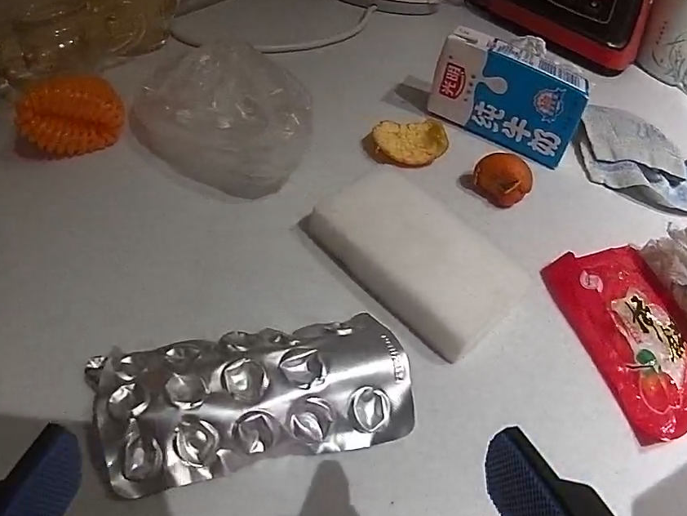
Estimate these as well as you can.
Input: Looking at this photo, what's the depth of the milk carton? No need to be exact. Write unknown for anything that's not in the picture.
Output: Looks like 30 cm.
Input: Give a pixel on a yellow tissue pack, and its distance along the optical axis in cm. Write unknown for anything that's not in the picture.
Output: unknown
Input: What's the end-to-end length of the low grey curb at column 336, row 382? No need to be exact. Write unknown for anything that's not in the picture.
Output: unknown
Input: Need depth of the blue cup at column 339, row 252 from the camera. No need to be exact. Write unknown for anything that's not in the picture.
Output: unknown
Input: Where in the image do you see a red snack wrapper, and how far from the camera (in cm)? Write unknown for anything that's not in the picture.
Output: column 640, row 345, 21 cm
Input: At which pixel can you see a white foam block, and how far away, in cm? Write unknown for anything that's not in the picture.
Output: column 418, row 270, 22 cm
